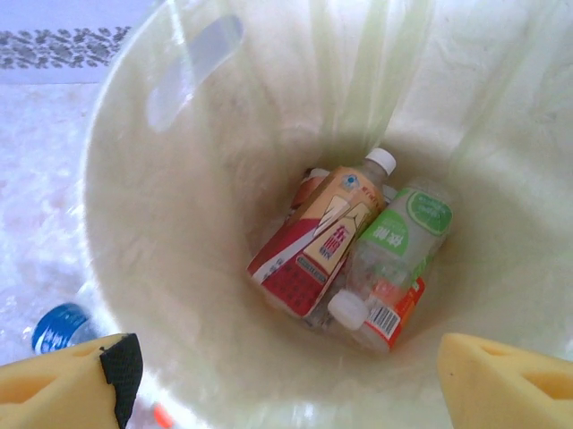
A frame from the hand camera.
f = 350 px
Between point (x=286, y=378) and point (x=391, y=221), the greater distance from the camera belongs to point (x=391, y=221).
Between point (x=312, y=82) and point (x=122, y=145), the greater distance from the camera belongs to point (x=312, y=82).
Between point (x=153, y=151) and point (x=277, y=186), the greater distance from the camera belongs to point (x=277, y=186).
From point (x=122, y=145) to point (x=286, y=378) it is 17 cm.
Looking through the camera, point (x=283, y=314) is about 34 cm away.
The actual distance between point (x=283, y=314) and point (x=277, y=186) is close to 14 cm.
